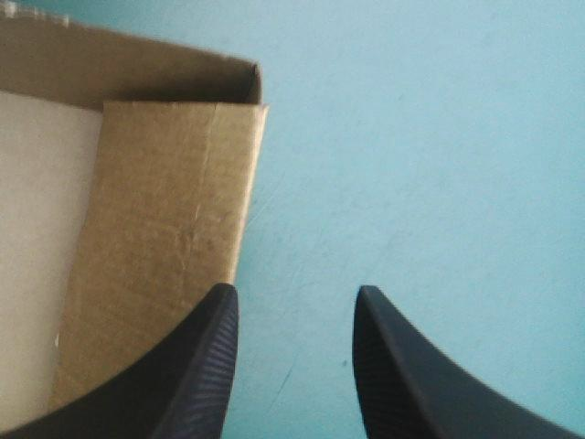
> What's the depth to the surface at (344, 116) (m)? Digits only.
0.285
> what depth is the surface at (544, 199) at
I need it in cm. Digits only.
32.3
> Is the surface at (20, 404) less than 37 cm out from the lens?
yes
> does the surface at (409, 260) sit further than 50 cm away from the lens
no
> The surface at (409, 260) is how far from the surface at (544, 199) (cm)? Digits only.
11.2
